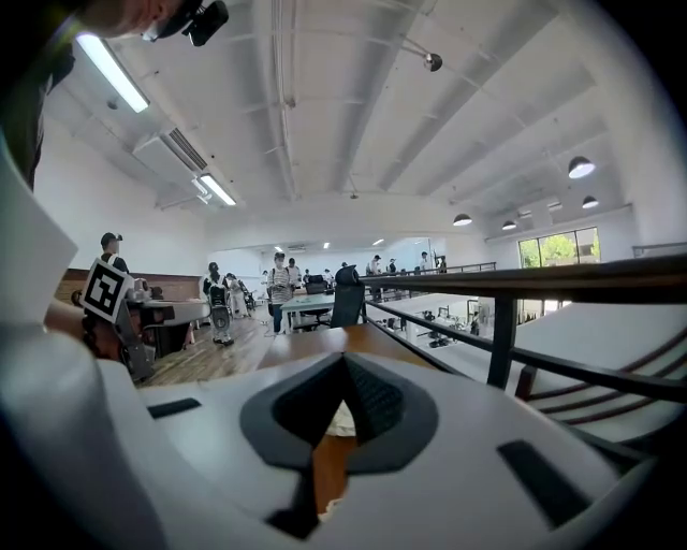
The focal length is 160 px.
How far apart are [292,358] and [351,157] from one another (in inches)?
141.62

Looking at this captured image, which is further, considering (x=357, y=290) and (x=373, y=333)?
(x=357, y=290)

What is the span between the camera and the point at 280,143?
2242mm

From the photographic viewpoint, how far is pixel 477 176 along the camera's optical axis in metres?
3.191

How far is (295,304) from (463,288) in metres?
1.863

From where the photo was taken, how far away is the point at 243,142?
2.083 meters

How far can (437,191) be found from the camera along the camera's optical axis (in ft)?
13.508

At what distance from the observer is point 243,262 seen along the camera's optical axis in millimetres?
4563

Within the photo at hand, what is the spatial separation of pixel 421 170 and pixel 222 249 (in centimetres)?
577.0

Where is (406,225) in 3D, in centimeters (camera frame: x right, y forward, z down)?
(193.2, 461.8, -143.0)

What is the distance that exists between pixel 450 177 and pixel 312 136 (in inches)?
137.06

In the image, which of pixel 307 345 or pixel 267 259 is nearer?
pixel 307 345

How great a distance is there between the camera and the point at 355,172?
3549mm

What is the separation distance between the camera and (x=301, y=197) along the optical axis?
4.190 metres

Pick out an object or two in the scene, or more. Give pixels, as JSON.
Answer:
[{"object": "bag", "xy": [337, 420]}]

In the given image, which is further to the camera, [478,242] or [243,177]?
[478,242]

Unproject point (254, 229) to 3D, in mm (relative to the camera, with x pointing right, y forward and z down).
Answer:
(-2425, 4093, -1188)

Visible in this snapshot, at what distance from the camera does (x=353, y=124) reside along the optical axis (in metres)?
2.196
